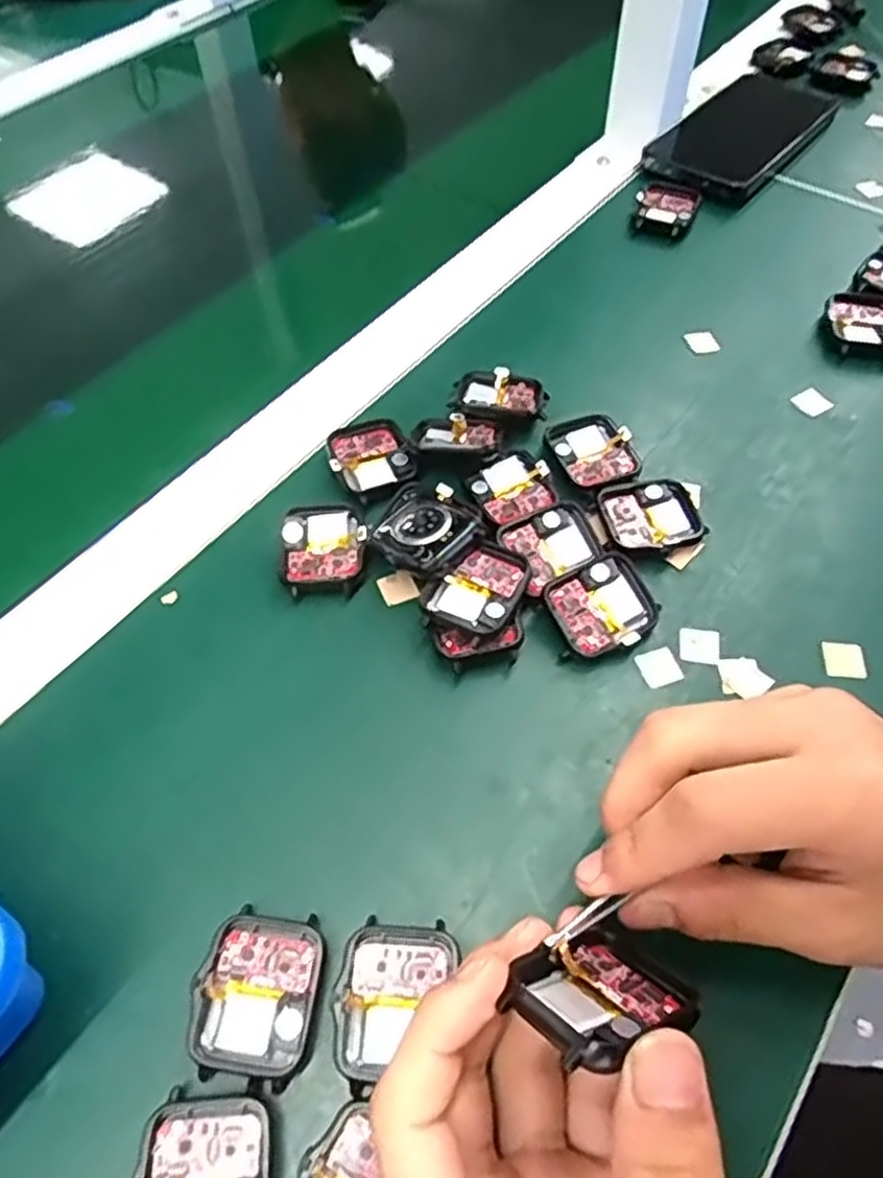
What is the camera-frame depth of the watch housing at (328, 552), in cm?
33.3
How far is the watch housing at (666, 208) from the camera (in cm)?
48.4
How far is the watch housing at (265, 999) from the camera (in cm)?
24.0
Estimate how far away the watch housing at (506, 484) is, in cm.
34.9
